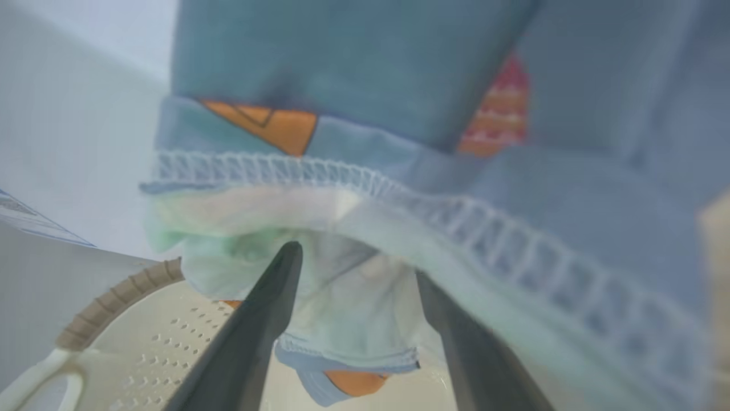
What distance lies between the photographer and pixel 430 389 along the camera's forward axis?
0.257m

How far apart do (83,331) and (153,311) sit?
0.112 ft

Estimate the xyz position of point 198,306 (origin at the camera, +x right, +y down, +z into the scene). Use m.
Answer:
(-0.113, 0.075, 0.190)

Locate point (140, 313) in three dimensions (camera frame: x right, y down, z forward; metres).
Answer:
(-0.118, 0.061, 0.144)

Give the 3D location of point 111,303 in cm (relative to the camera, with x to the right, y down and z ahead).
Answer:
(-12.0, 5.1, 12.8)

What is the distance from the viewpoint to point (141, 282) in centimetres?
13.8

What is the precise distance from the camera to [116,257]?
0.907 feet

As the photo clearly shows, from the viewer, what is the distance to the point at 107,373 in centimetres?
13.7

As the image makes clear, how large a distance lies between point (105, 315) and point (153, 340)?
0.052m

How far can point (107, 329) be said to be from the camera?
0.129 meters

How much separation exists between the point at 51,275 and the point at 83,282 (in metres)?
0.031

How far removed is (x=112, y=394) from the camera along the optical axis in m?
0.143

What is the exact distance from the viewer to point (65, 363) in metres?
0.113

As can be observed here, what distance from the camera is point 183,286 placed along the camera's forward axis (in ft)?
0.515

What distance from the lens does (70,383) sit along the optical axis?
0.118m
